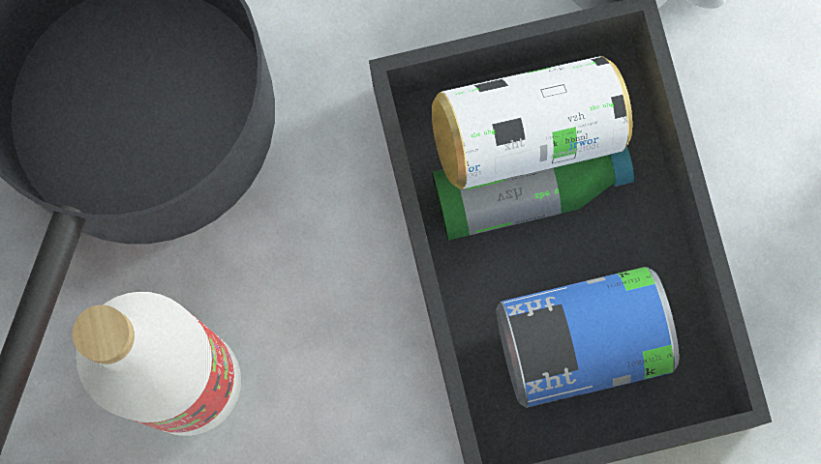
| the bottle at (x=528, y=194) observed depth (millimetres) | 1152 |
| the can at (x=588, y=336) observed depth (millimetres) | 1107 |
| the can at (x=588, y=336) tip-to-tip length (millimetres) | 112 |
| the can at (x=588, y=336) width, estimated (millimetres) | 72 |
